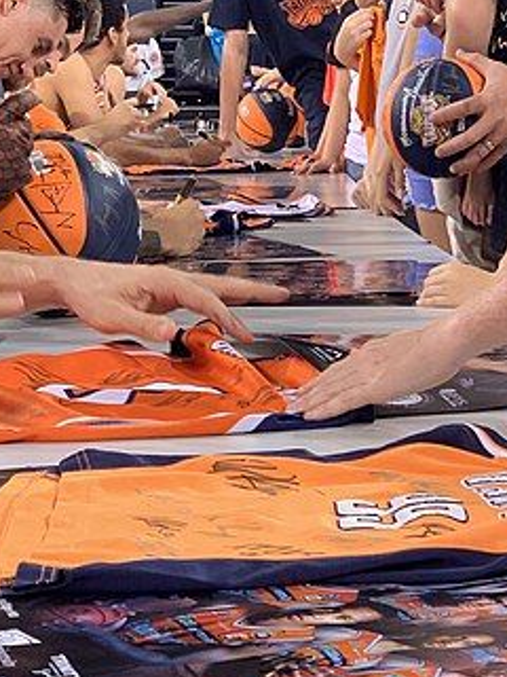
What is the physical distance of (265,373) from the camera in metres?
1.86

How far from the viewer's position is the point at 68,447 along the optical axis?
1604 millimetres

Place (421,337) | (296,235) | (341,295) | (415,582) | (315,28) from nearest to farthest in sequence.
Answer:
(415,582) < (421,337) < (341,295) < (296,235) < (315,28)

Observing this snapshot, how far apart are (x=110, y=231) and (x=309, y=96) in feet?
12.7

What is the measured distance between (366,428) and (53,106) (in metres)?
3.50

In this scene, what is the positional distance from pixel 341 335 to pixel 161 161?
3.08 meters

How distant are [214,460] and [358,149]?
3609mm

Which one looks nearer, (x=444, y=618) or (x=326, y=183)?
(x=444, y=618)

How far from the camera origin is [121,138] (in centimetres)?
488

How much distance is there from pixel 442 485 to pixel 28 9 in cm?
208

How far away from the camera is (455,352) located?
59.2 inches

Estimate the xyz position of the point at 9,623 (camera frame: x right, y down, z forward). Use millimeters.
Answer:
(-137, 159, 1043)

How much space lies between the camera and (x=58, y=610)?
42.3 inches

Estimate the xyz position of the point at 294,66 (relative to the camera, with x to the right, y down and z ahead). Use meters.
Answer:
(0.14, -0.93, 6.23)

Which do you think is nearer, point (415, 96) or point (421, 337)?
point (421, 337)

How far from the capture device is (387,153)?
3.63 metres

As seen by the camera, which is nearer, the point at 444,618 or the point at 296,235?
the point at 444,618

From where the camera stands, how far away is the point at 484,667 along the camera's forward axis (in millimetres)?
962

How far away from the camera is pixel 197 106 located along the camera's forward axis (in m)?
12.6

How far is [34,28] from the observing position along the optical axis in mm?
3236

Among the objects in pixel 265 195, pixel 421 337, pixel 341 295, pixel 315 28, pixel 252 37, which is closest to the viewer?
pixel 421 337

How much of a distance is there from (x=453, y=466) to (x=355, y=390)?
17cm

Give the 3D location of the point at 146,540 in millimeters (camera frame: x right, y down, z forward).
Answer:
(-69, 129, 1189)
